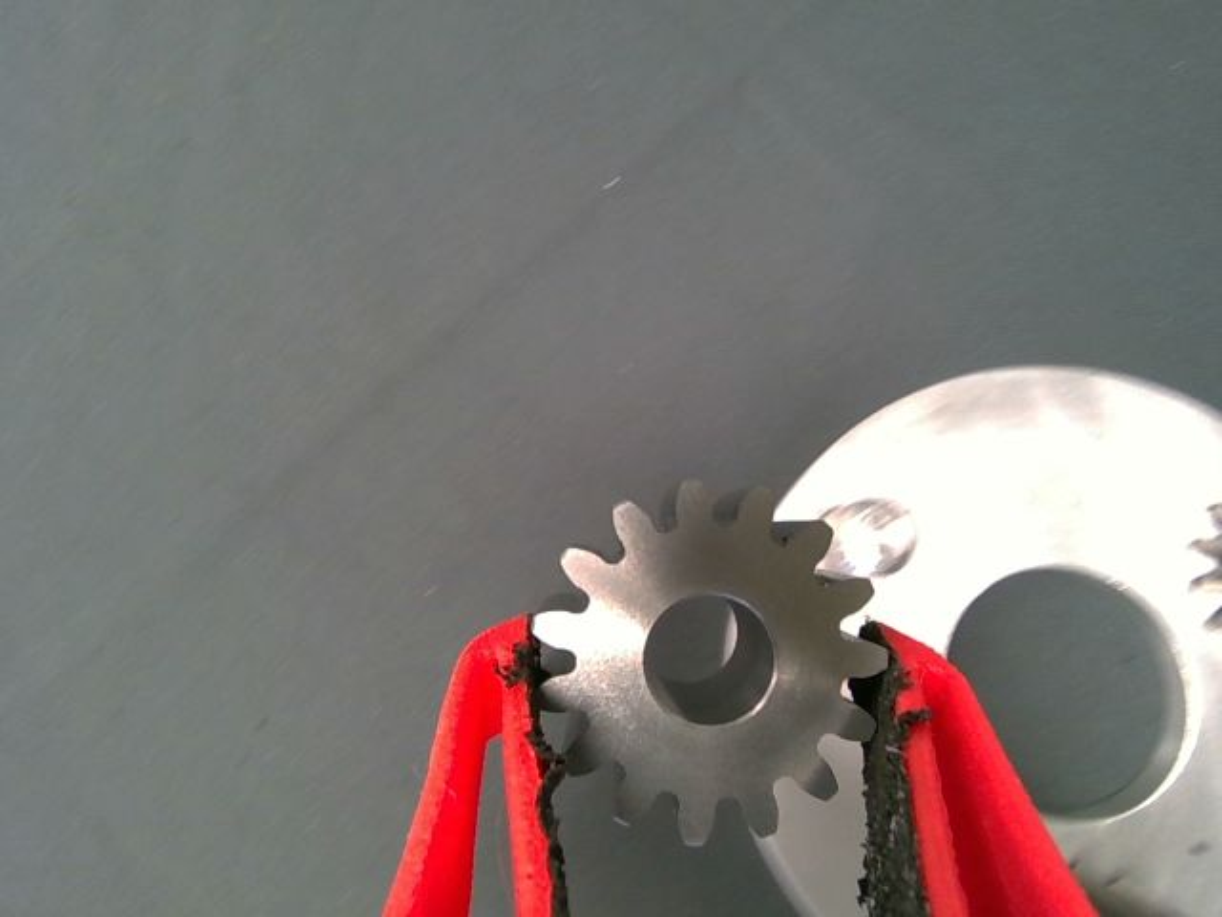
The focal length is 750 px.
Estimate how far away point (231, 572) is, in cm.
16.9
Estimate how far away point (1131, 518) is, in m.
0.154
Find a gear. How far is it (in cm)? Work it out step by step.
Location: (646, 726)
Edges: (615, 527), (814, 796)
Size in pixels = sqrt((814 - 615)^2 + (796 - 527)^2) = 335 px
Physical size: about 3.9 cm
Depth = focal length * physical size / size in pixels = 750 * 3.9 / 335 = 8.7 cm
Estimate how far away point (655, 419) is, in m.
0.171
